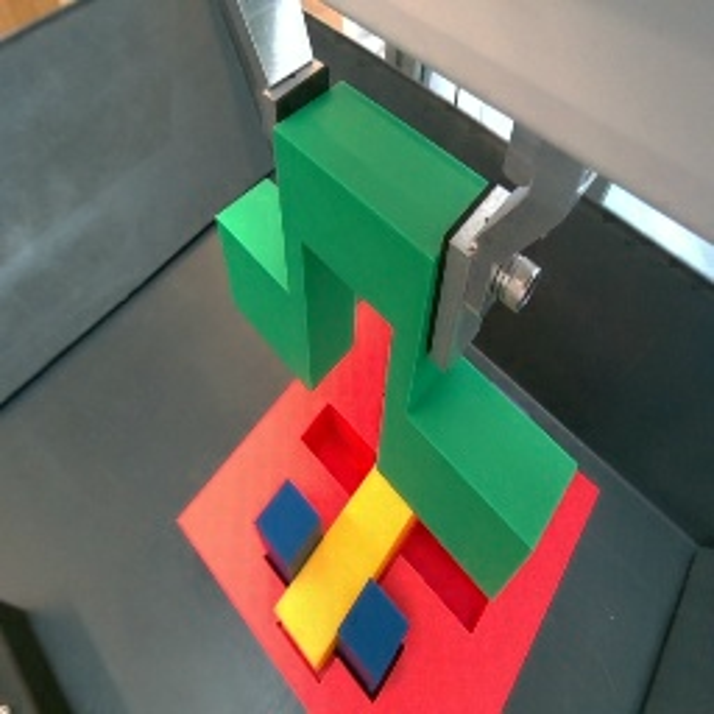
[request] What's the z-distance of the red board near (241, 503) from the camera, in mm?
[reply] 327
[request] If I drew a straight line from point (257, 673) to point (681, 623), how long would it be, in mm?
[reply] 329
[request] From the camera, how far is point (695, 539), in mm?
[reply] 369
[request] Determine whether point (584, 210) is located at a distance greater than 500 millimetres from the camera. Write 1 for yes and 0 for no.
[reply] 0
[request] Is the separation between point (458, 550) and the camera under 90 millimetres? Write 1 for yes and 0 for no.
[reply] 0
